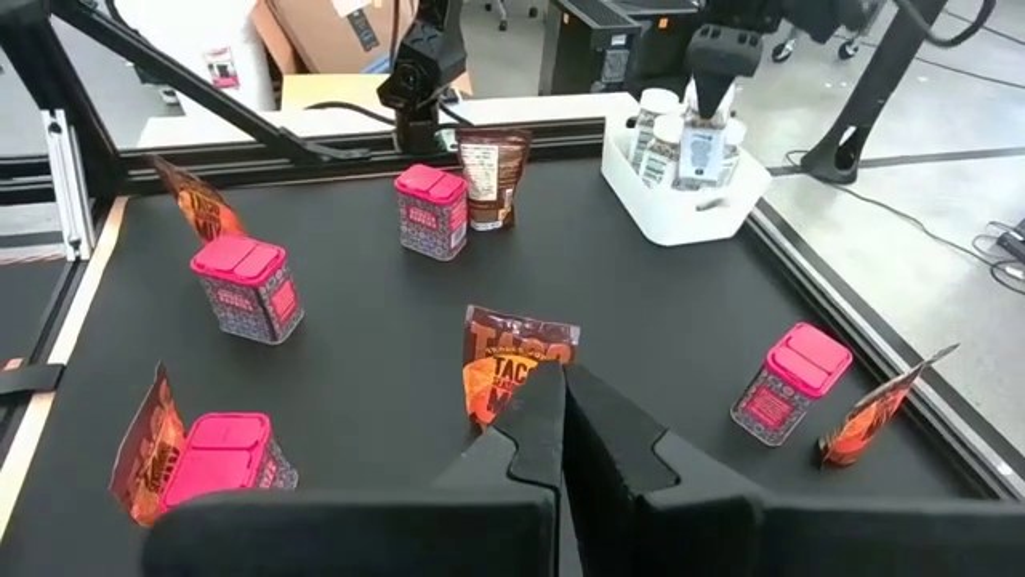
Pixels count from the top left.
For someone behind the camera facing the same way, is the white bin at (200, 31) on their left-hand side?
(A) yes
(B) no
(A) yes
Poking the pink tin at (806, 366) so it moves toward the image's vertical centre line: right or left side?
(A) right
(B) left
(A) right
